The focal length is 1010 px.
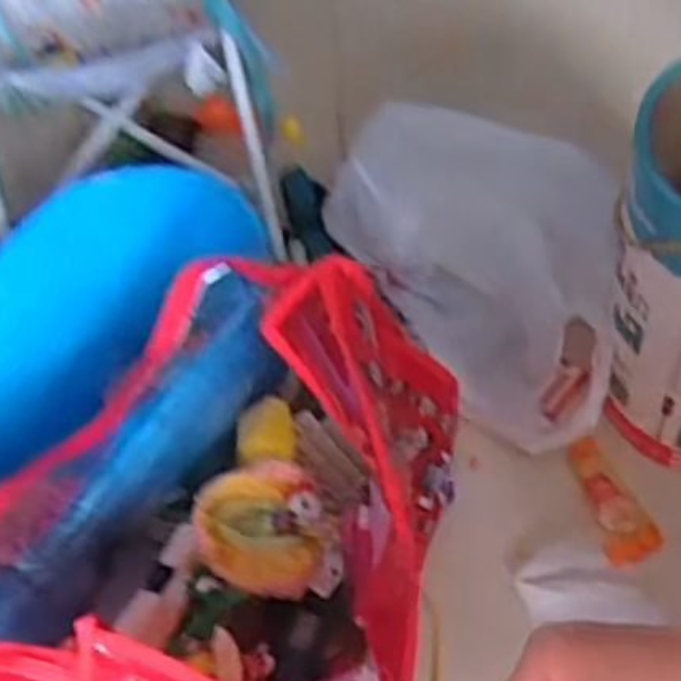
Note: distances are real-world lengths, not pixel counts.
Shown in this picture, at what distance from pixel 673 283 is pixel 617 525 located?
22.1cm

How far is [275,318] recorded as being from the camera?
67.5 cm

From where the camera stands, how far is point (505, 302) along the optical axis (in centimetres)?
90.8

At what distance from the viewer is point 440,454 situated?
774 millimetres

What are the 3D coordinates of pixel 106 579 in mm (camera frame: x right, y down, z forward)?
(-157, 163, 696)

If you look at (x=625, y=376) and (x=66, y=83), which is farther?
(x=66, y=83)

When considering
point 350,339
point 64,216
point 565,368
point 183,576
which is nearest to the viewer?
point 350,339

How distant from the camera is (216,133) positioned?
117.1 centimetres

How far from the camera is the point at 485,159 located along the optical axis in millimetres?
864

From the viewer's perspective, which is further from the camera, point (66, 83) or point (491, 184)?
point (66, 83)

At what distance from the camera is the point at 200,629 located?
0.692 metres

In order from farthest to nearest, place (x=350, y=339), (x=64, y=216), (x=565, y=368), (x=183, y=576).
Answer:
(x=565, y=368) > (x=64, y=216) > (x=183, y=576) > (x=350, y=339)

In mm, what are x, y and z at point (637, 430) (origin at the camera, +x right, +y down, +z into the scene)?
(258, 78, 853)

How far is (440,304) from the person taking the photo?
93.1 cm

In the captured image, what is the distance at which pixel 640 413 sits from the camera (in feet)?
2.728

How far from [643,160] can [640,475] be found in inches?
11.36

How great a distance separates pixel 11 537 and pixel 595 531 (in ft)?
1.463

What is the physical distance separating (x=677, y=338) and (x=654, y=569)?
0.197 metres

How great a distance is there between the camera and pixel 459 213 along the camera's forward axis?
2.805 ft

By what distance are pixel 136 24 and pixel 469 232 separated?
1.304 ft

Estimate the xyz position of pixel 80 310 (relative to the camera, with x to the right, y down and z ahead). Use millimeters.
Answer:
(-200, -21, 817)

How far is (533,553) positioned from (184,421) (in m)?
0.313
